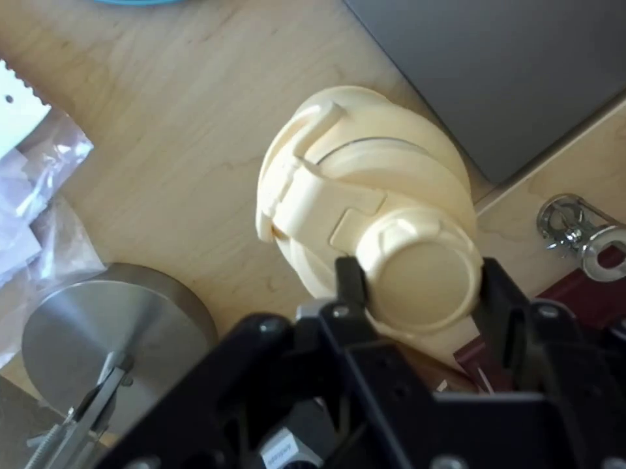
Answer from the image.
In three-dimensional space, how far apart are point 173,405 and point 370,392?
Approx. 3.7 cm.
In three-dimensional space, how far apart are the cap located at 424,289 and point 135,97?
Approx. 30.6 cm.
In three-dimensional space, how far apart are point 570,211 and point 564,76?
Approx. 10.9 cm.
In three-dimensional space, how far apart are point 423,75 and point 147,123?
Approx. 21.8 cm.
i need the depth for the cap located at 424,289
Approx. 15.8 cm.
Point 147,123 and point 173,405: which one is nearer to the camera?
Point 173,405.
